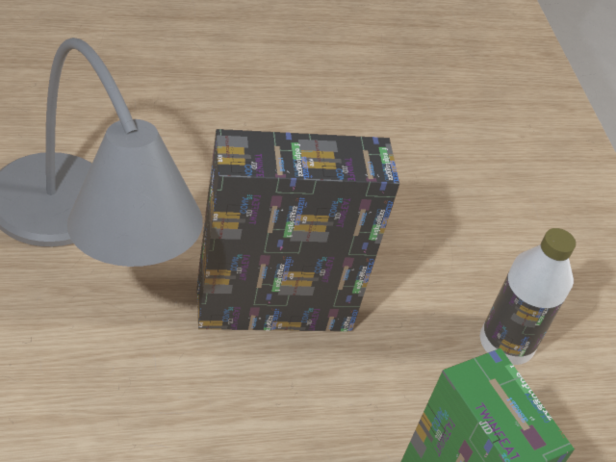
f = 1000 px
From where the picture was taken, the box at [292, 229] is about 906 mm away.
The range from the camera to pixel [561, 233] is 947 mm.
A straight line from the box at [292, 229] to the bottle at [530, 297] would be 244 mm long.
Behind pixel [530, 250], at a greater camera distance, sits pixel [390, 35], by 421 mm.
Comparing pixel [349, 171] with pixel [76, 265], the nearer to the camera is pixel [349, 171].
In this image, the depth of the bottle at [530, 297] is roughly 963 mm.
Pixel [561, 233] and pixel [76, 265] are 487 mm apart.
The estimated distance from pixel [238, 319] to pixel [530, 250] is 294 mm.
